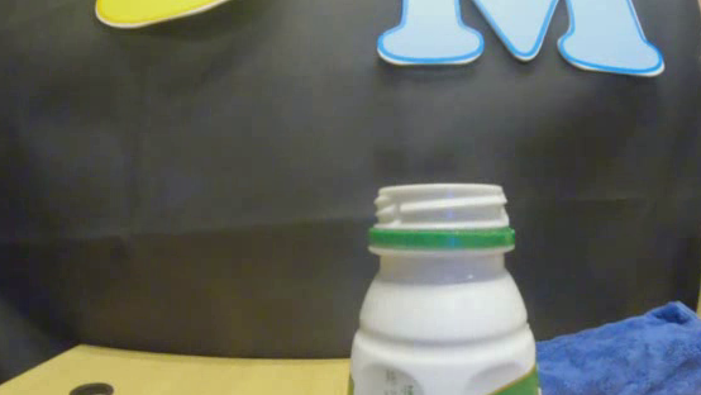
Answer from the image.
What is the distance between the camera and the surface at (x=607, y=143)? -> approx. 15.2 in
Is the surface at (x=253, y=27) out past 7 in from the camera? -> yes
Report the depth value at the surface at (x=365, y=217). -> approx. 15.8 in
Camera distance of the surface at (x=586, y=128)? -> approx. 15.2 in
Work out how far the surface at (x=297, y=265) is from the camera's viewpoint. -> approx. 16.1 in
